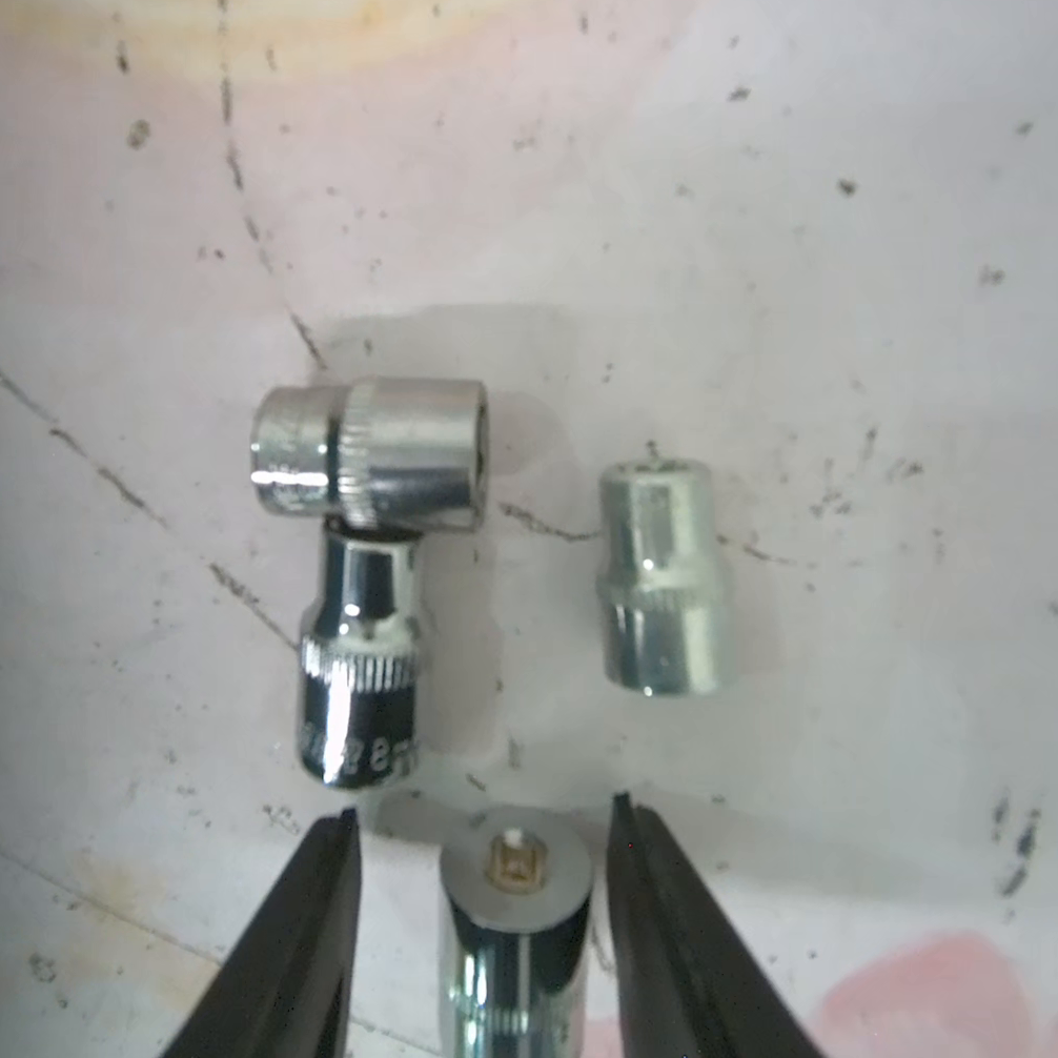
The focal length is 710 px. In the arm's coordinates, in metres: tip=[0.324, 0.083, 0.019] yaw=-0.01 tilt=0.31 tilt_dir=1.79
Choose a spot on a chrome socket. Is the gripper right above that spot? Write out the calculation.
Chrome socket: at (514, 950)
Spot straight below the gripper: (479, 854)
Error right in the image ≈ 0.005 m
Error up in the image ≈ -0.002 m
Image right, in the arm's axes = (cos(yaw), sin(yaw)) = (cos(-0.01), sin(-0.01)) = (1.000, -0.010)
Image up, in the arm's axes = (-sin(yaw), cos(yaw)) = (0.010, 1.000)
Move = error right × image right + error up × image up = 0.005 × (1.000, -0.010) + (-0.002) × (0.010, 1.000) = (0.005, -0.002) m
New position = tip + move = (0.324, 0.083) + (0.005, -0.002) = (0.329, 0.081) m
Distance to move = √(0.005² + (-0.002)²) = 0.005 m
Lined up (within 0.02 m)? 0.005 < 0.02, so yes
